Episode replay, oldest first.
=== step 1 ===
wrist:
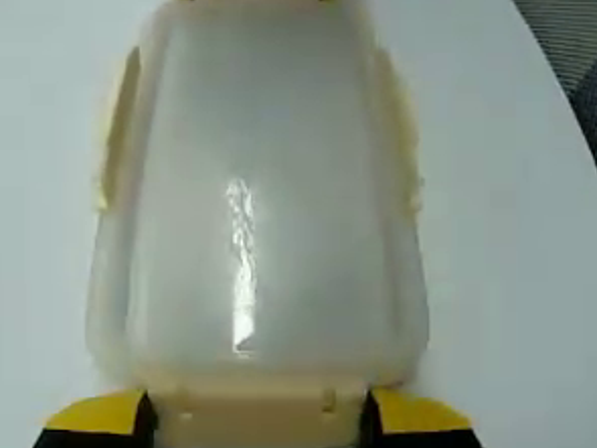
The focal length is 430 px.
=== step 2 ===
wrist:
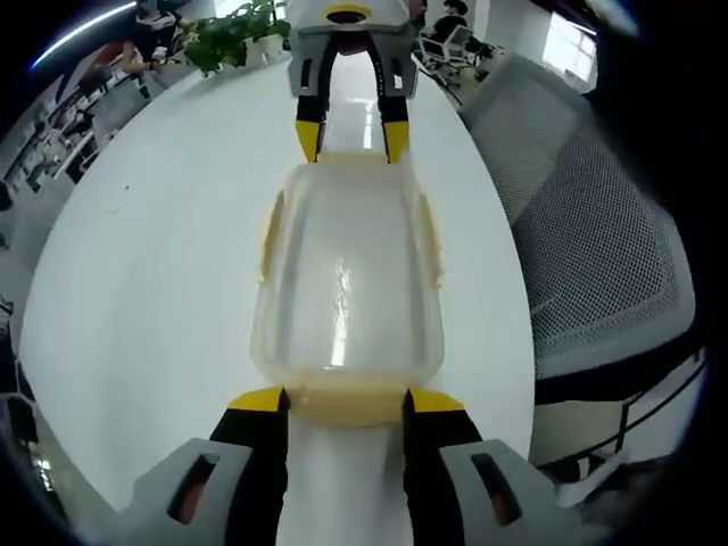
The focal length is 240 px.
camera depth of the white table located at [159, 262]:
19.8 cm
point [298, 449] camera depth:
13.3 cm
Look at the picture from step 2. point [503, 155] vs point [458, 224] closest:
point [458, 224]
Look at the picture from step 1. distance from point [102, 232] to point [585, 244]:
19.4 cm
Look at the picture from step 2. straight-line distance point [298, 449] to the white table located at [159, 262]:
23.0 cm
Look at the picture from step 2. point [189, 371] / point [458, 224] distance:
27.6 cm
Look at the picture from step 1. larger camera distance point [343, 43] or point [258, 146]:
point [343, 43]
